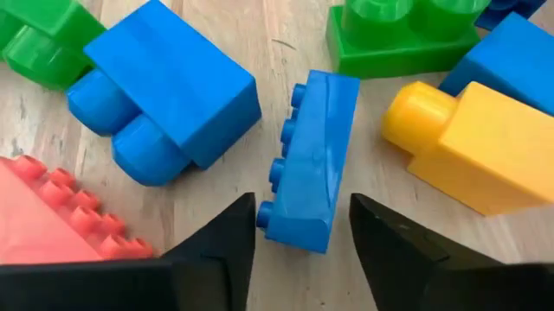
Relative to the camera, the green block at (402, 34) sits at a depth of 0.120 m.
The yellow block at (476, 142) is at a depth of 0.090 m.
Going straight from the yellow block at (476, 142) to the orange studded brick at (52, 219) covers 0.138 m.
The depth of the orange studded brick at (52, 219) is 0.087 m.
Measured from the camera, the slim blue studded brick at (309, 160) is 0.090 m away.
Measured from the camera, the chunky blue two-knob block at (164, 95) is 0.099 m away.
